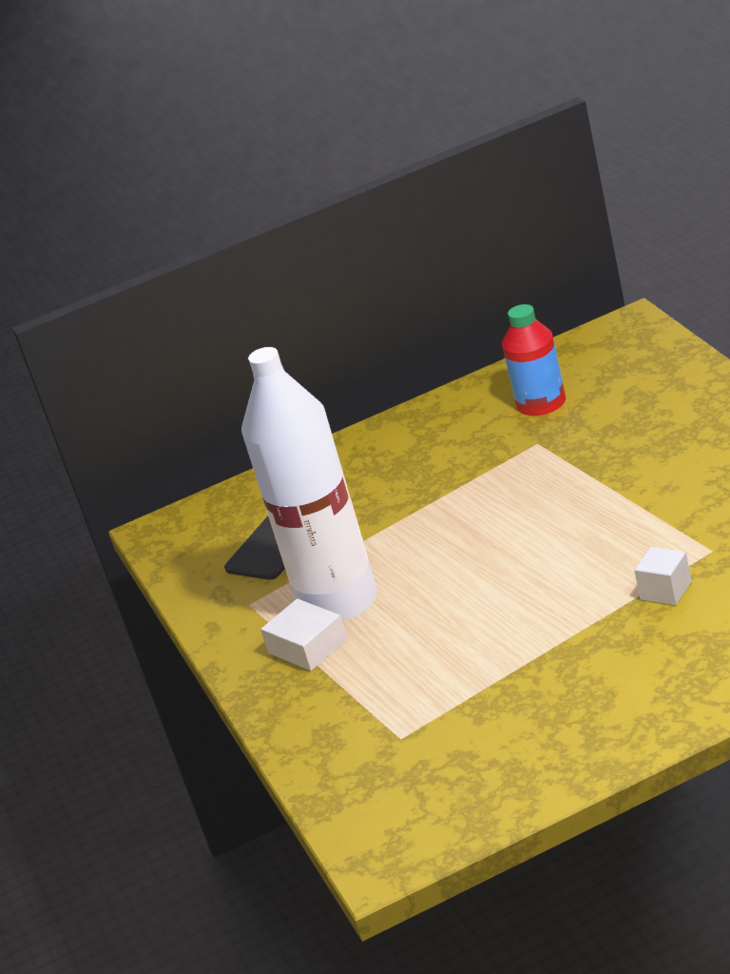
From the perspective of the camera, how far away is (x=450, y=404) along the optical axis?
2.54 metres

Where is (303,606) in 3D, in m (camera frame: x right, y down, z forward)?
(-0.065, 0.126, 2.209)

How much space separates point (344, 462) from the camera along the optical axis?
2490 mm

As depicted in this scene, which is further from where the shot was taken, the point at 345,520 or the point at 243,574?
the point at 243,574

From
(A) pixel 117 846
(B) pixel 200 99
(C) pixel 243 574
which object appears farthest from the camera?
(B) pixel 200 99

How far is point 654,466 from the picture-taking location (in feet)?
7.65

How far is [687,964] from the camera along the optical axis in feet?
8.29

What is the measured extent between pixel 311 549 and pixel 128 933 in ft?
2.82

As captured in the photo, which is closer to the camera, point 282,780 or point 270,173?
point 282,780

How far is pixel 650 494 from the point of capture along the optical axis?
2289 mm

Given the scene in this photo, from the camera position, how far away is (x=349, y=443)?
99.34 inches

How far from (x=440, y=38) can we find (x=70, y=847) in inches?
109.43

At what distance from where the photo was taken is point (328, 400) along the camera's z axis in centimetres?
263.5

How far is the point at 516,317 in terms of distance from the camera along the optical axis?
2422 millimetres

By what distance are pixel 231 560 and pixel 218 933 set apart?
0.65 meters

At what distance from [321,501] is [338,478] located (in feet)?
0.10

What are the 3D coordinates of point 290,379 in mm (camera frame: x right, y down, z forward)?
(-75, -109, 2114)
